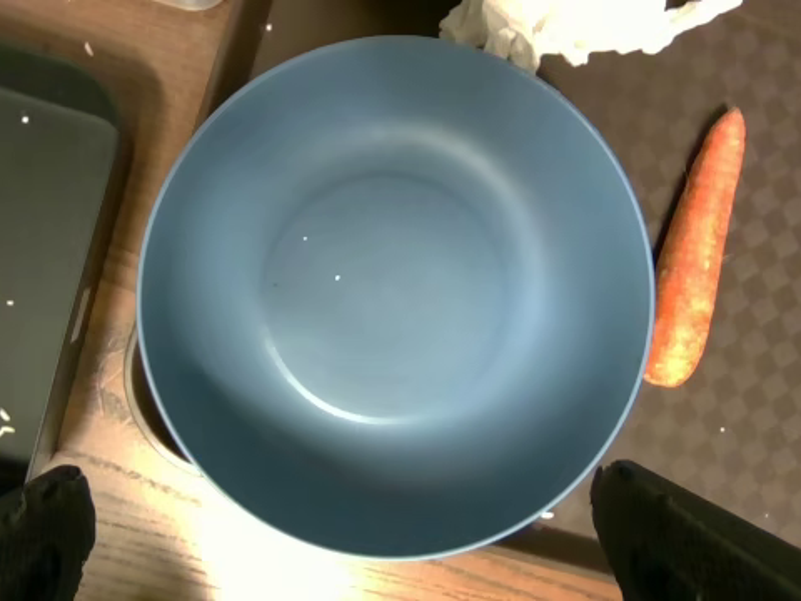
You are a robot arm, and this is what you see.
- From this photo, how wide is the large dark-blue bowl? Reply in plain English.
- Close to 196 mm.
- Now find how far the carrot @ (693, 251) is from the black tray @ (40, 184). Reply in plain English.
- Around 293 mm, point to point.
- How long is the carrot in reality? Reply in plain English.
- close to 128 mm
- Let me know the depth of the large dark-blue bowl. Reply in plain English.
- Its depth is about 252 mm.
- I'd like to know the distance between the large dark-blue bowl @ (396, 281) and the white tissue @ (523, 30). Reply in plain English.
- Around 122 mm, point to point.
